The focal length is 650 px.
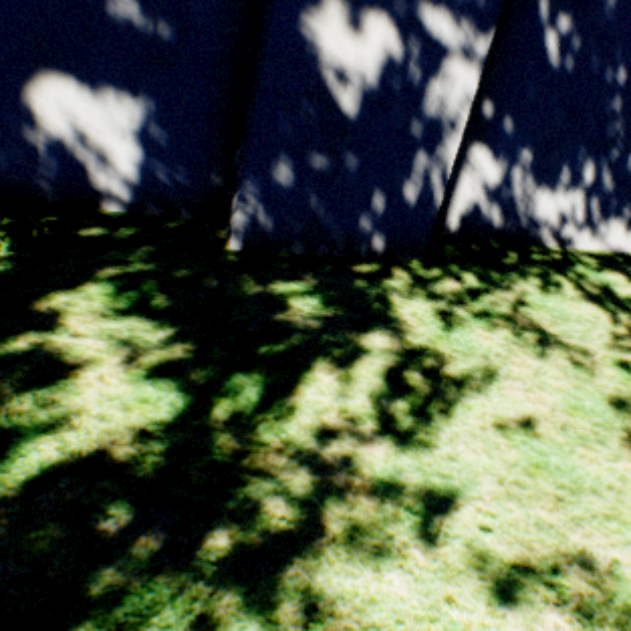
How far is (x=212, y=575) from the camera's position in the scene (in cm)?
342

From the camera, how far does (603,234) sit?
7.99 meters

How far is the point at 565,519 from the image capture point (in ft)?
13.3

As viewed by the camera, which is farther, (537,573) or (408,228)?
(408,228)

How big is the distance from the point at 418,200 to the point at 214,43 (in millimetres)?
2379

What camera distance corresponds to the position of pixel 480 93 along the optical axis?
644cm

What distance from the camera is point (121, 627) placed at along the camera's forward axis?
3168 millimetres

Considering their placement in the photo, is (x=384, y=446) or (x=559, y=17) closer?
(x=384, y=446)

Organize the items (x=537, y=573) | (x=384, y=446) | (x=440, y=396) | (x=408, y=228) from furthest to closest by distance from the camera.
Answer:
(x=408, y=228) > (x=440, y=396) > (x=384, y=446) > (x=537, y=573)

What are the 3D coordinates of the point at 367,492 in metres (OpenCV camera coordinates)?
(0.35, 1.02, 3.99)

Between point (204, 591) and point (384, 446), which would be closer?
point (204, 591)

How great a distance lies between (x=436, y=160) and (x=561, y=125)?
6.36 ft

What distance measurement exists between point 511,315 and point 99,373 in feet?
11.9

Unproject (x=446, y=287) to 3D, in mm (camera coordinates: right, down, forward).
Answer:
(1337, -297, 6363)

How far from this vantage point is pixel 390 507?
3922mm

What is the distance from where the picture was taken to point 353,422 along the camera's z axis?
14.7 ft

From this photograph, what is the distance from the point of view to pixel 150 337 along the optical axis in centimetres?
487

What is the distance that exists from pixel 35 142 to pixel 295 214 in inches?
88.0

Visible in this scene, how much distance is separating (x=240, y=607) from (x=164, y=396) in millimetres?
1505

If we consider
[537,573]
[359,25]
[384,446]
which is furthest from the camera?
[359,25]

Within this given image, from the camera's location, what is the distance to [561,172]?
726 centimetres

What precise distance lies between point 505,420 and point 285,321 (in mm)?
1877

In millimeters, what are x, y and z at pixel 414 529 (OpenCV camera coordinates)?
(593, 1184, 3813)
